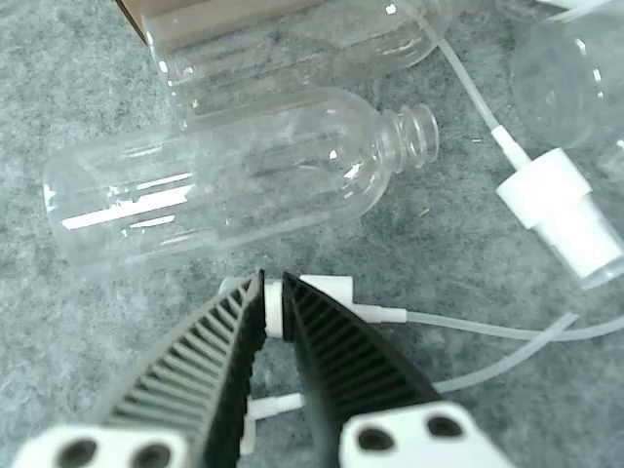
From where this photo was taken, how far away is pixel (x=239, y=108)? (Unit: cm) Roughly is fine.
Roughly 15 centimeters from the viewpoint.
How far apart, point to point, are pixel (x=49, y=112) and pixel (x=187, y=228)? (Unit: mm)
69 millimeters or so.
